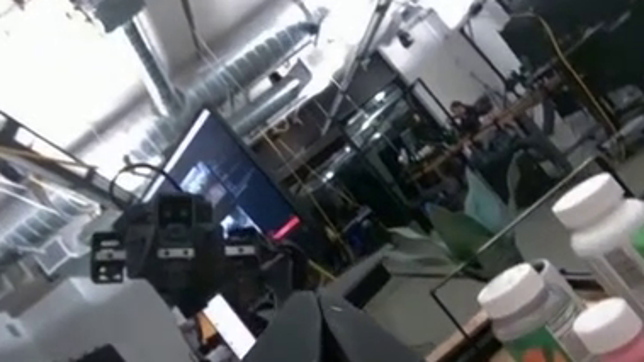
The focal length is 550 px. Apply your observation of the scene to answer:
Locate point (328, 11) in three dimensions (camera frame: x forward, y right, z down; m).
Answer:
(5.039, 0.047, -1.506)

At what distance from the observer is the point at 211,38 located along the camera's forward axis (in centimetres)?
457.0

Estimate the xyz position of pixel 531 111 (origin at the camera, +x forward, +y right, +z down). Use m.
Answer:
(5.112, 1.841, -0.606)

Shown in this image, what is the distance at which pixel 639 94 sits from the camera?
4830mm

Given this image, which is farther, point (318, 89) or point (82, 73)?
point (318, 89)

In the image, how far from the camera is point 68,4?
2964mm

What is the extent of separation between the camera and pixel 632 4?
479.7cm

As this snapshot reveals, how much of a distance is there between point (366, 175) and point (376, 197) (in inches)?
8.82

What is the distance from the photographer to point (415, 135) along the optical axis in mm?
5220

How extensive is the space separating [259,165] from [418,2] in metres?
4.427

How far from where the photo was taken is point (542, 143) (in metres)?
5.115

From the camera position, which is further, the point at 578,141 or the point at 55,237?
the point at 578,141

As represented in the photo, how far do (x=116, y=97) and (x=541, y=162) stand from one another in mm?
3686

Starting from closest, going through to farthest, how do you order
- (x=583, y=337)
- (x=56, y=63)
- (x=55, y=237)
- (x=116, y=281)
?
(x=583, y=337)
(x=116, y=281)
(x=56, y=63)
(x=55, y=237)

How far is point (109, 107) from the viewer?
407.3cm

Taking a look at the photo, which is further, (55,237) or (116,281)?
(55,237)

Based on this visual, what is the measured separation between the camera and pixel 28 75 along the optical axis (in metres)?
3.140

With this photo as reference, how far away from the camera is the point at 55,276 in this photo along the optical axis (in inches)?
179.74

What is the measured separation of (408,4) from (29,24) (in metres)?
3.422

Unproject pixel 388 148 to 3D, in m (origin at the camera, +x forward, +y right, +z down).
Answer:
(5.193, 0.599, -0.288)

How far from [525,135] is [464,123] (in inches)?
21.19

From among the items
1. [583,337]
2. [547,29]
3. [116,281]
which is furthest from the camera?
[547,29]

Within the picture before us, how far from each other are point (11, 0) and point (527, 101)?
13.656ft
